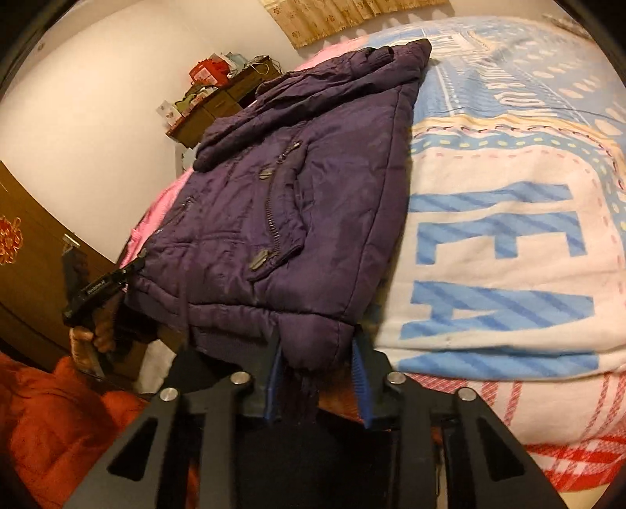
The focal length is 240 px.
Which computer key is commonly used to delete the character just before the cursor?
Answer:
The Backspace key
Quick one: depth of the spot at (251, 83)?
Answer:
1565 mm
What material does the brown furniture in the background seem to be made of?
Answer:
Wood
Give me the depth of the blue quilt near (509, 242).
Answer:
113 mm
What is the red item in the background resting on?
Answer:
A wooden cabinet
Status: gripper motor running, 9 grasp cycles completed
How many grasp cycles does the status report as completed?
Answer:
9 cycles
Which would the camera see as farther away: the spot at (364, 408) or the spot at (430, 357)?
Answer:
the spot at (430, 357)
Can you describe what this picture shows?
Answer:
A dark purple padded jacket is held up by grippers beside a bed with blue, white and red patterned bedding, with a wooden cabinet and a patterned curtain in the background.
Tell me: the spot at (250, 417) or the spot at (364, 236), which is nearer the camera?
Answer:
the spot at (250, 417)
